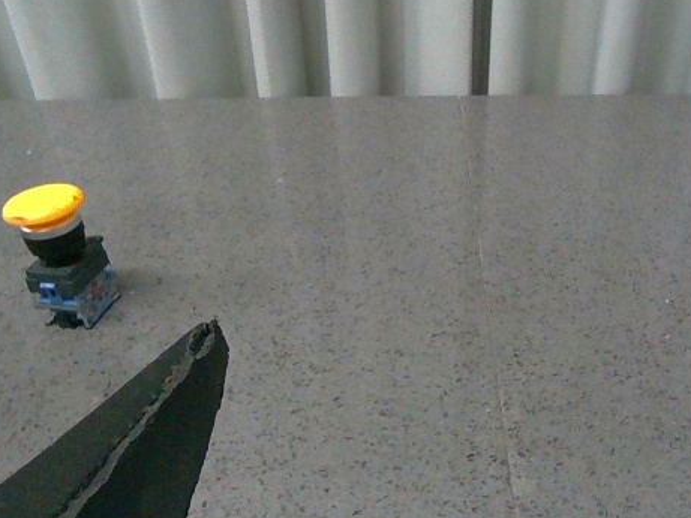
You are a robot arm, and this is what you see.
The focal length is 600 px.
**Relative to my gripper, is the yellow cap on the left or the right?**
left

**Does the TCP fall short of the yellow cap after 50 centimetres along its heading? Answer yes or no.**
no

